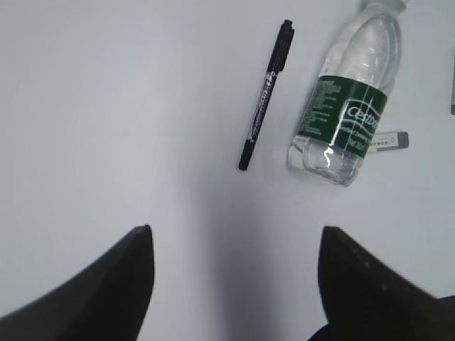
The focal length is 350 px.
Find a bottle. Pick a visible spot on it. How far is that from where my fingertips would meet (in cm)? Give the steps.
Where the fingertips would meet: at (234, 249), depth ≈ 12.0 cm
Bottle: at (330, 143), depth ≈ 26.9 cm
Forward = object depth - fingertip depth = 26.9 - 12.0 = 14.9 cm
Right of the fingertips ≈ 7.7 cm
Down from the fingertips ≈ -4.2 cm
Distance = √(forward² + right² + down²) = √(14.9² + 7.7² + (-4.2)²) = 17.3 cm
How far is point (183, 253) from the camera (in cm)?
32.3
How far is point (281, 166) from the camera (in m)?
0.323
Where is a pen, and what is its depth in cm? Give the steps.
Pixel: (280, 52)
Edge pixels: (242, 169), (290, 21)
Size in the image = √((290 - 242)² + (169 - 21)²) = 156 px
Real size ≈ 13.5 cm
Depth = focal length × real size / size in the image = 350 × 13.5 / 156 = 30.3 cm
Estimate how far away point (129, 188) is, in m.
0.314
